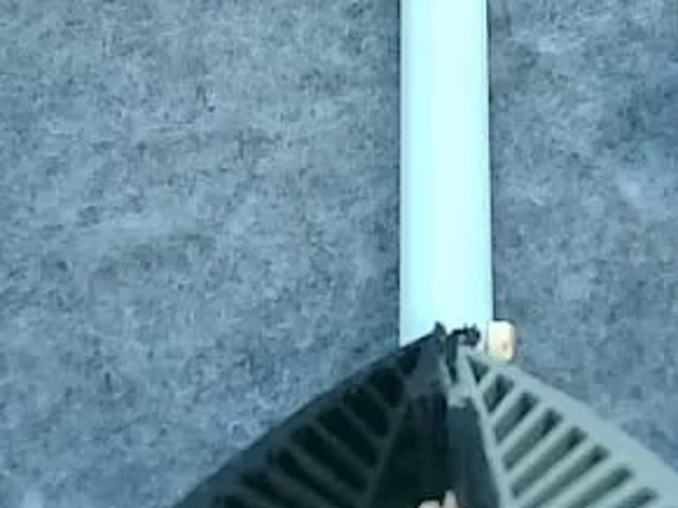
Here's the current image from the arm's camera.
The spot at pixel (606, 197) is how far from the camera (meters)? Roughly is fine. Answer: 0.14m
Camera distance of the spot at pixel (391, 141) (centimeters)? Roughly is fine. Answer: 15cm
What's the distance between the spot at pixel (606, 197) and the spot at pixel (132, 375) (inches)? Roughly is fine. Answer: 3in
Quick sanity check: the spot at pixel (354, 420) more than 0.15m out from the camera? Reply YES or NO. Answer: NO
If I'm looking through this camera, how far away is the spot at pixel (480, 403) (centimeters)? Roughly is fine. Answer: 11cm
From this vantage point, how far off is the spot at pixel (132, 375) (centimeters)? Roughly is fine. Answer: 16cm
